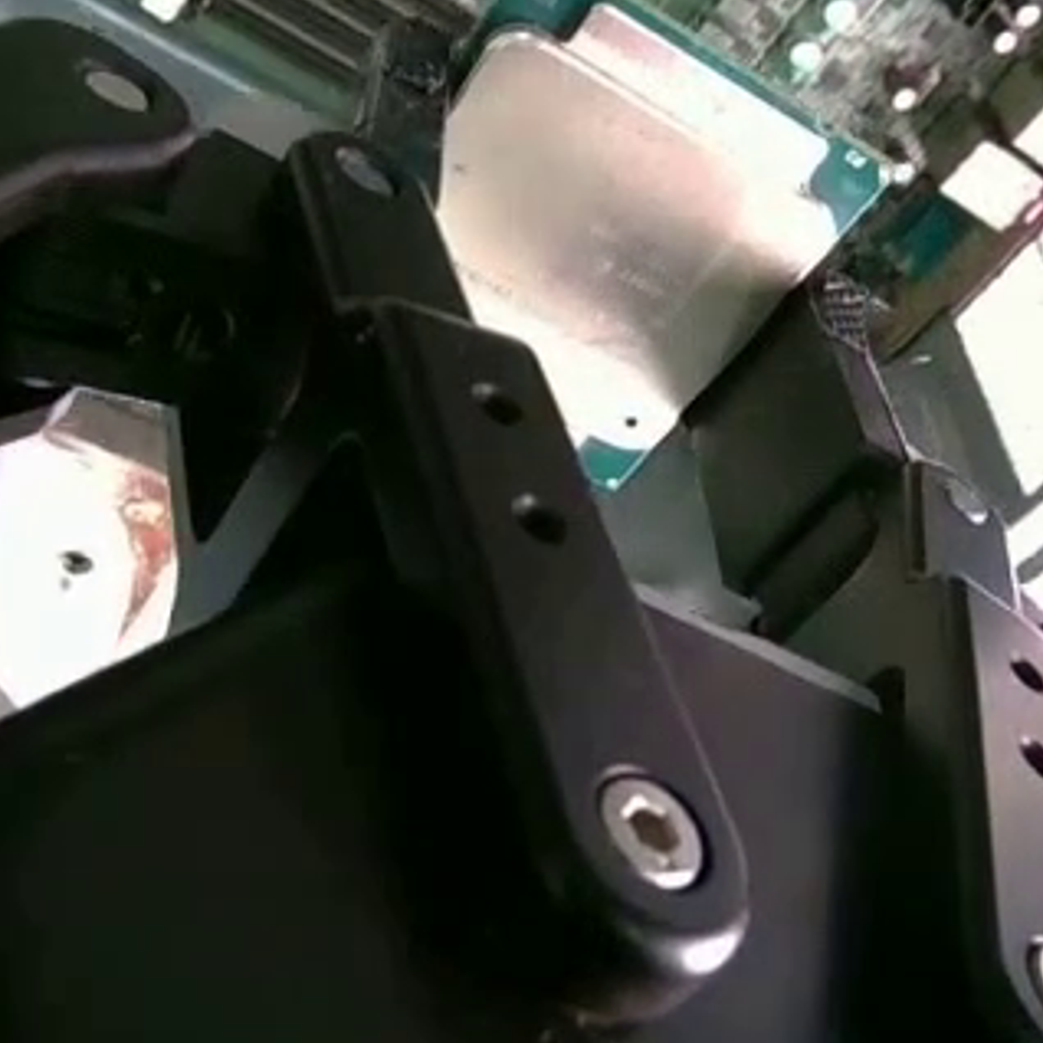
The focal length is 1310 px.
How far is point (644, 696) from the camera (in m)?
0.08
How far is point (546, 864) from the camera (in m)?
0.07
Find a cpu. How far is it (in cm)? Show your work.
Position in the image: (644, 211)
Opposite edges: (465, 76), (751, 332)
Size in the image = sqrt((751 - 465)^2 + (332 - 76)^2) = 384 px
Actual size: about 4.5 cm
Distance = focal length * actual size / size in the image = 1310 * 4.5 / 384 = 15.4 cm
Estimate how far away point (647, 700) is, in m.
0.08
